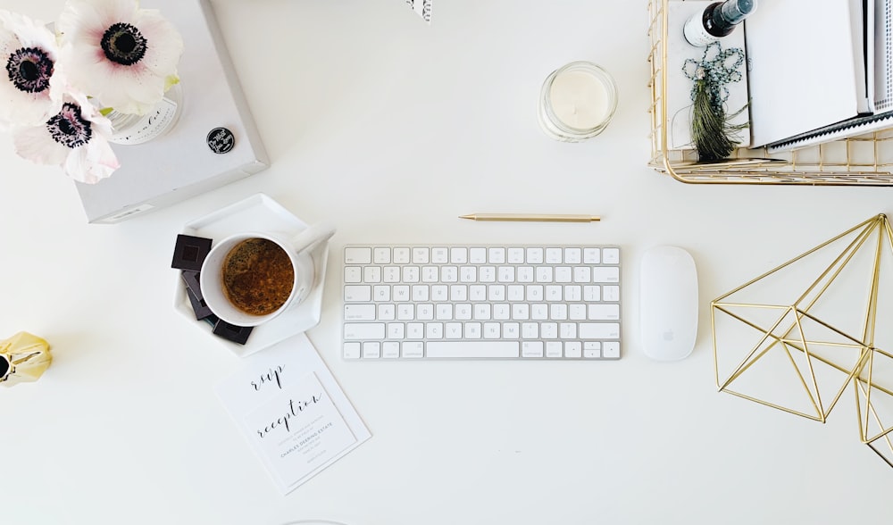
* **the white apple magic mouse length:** 11 centimetres.
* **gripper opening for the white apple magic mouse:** 6 centimetres.
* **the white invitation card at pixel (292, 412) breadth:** 11 centimetres.
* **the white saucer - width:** 14 centimetres.
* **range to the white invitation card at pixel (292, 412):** 64 centimetres.
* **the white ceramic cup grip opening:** 8 centimetres.
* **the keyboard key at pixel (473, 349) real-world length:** 9 centimetres.
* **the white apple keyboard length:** 27 centimetres.
